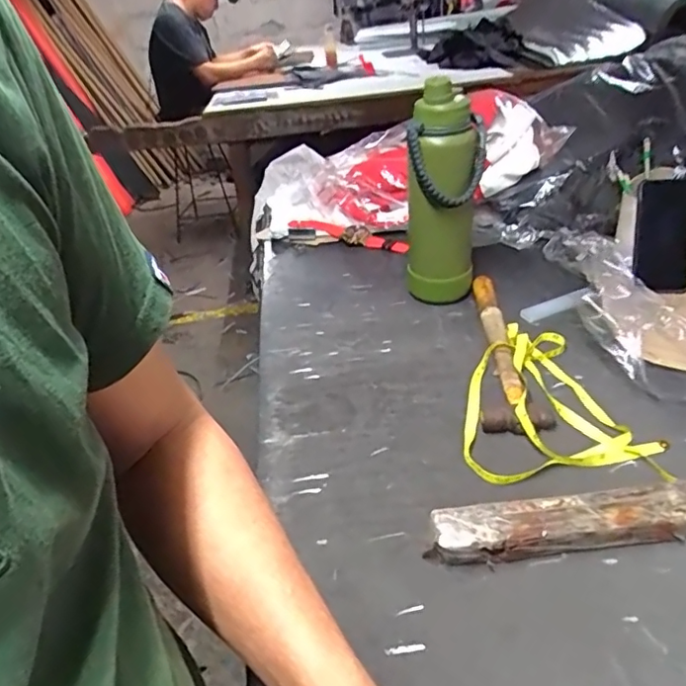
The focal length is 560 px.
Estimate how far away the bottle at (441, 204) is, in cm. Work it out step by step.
Edges: (445, 77), (445, 303)
Actual size ≈ 30.6 cm
Apparent size = 303 − 77 = 226 px
Depth = focal length × actual size / apparent size = 560 × 30.6 / 226 = 75.8 cm
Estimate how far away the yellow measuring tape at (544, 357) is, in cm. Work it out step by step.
Edges: (463, 446), (668, 446)
Actual size ≈ 22.8 cm
Apparent size = 668 − 463 = 205 px
Depth = focal length × actual size / apparent size = 560 × 22.8 / 205 = 62.3 cm
